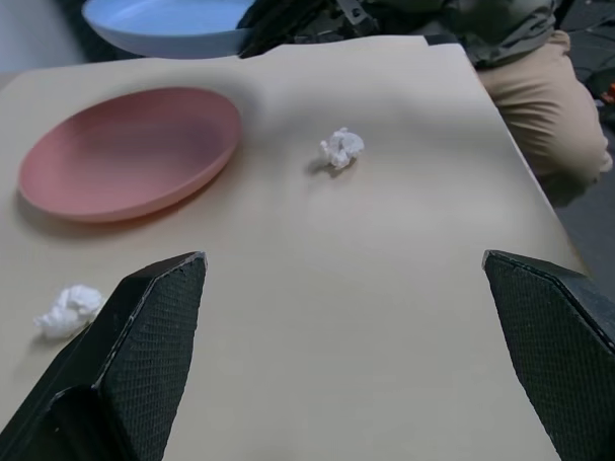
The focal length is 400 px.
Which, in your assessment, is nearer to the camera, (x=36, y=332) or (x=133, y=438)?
(x=133, y=438)

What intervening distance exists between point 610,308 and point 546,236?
0.724 feet

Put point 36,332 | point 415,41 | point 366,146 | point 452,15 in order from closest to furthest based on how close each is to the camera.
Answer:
point 36,332, point 366,146, point 415,41, point 452,15

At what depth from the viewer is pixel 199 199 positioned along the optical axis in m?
0.319

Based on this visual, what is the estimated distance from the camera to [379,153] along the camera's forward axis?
1.116 ft

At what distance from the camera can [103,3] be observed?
352 millimetres

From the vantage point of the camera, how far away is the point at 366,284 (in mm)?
242

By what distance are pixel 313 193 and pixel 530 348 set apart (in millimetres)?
240

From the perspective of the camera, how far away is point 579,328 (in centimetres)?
6.6

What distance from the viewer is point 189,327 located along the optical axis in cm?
8.8

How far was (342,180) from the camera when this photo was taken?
319mm

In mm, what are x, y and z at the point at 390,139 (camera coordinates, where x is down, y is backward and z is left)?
(-81, -354, -74)

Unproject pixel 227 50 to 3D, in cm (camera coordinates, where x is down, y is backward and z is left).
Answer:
(-13.5, -29.7, 6.0)

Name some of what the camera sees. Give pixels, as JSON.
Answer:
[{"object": "pink plate", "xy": [127, 153]}]

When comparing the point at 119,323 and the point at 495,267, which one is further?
the point at 495,267

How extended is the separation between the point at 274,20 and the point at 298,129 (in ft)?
0.357

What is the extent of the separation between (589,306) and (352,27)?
269mm

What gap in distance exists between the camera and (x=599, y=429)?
62mm
